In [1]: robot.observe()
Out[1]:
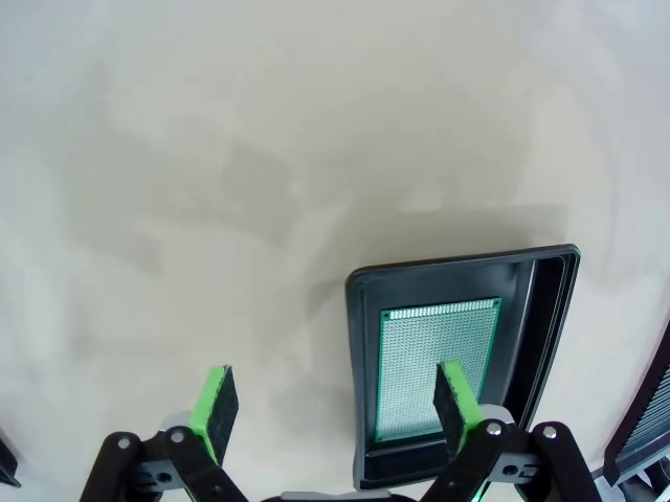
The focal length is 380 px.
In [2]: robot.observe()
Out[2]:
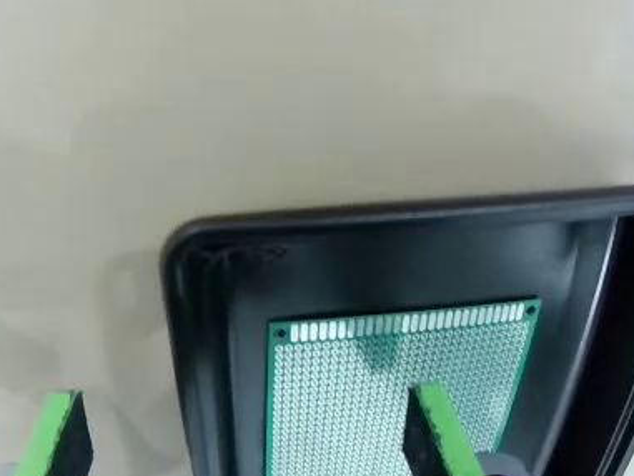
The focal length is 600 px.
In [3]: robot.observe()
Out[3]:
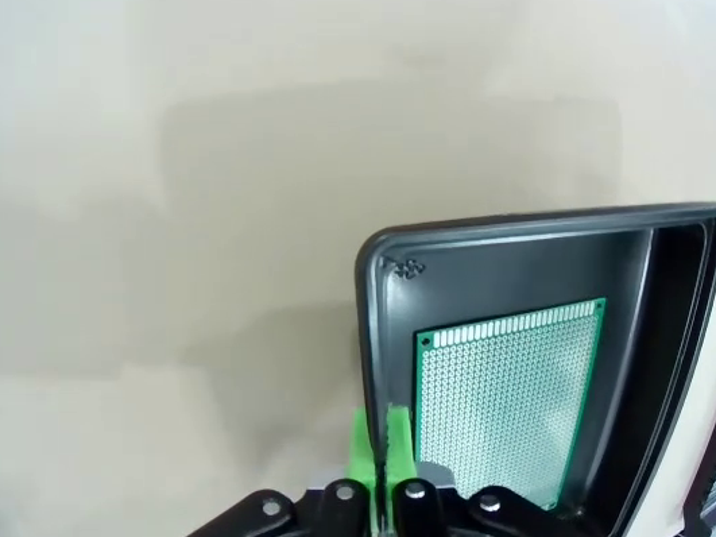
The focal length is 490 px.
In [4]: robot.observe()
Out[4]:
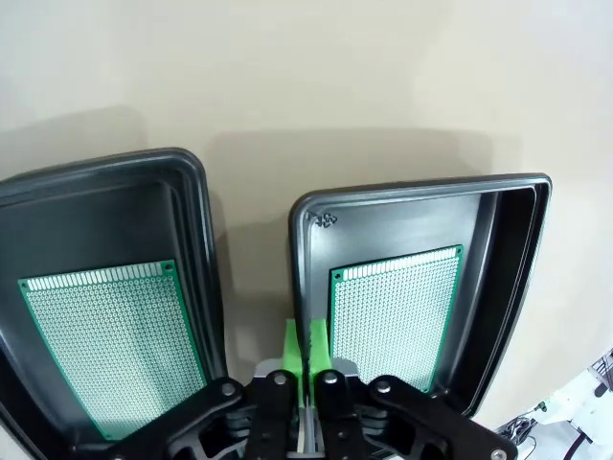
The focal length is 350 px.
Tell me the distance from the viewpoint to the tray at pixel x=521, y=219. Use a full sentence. The camera sees the tray at pixel x=521, y=219 at a depth of 151 mm.
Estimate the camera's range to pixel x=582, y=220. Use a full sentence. Pixel x=582, y=220 appears at a camera distance of 220 mm.
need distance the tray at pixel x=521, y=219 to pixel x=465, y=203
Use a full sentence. As the crow flies, the tray at pixel x=521, y=219 to pixel x=465, y=203 is 32 mm.
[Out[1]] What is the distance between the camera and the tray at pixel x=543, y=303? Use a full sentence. The scene depth at the tray at pixel x=543, y=303 is 215 mm.
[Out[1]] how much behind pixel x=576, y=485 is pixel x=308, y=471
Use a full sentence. Behind pixel x=576, y=485, at a greater camera distance, sits pixel x=308, y=471, by 211 mm.
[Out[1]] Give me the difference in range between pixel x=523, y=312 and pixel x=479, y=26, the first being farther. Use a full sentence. The distance from the camera to pixel x=523, y=312 minus the distance to pixel x=479, y=26 comes out to 70 mm.
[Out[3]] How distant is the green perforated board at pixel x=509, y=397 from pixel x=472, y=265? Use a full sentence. The distance separating pixel x=472, y=265 and the green perforated board at pixel x=509, y=397 is roughly 56 mm.
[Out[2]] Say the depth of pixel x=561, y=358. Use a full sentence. The range from the camera to pixel x=561, y=358 is 184 mm.
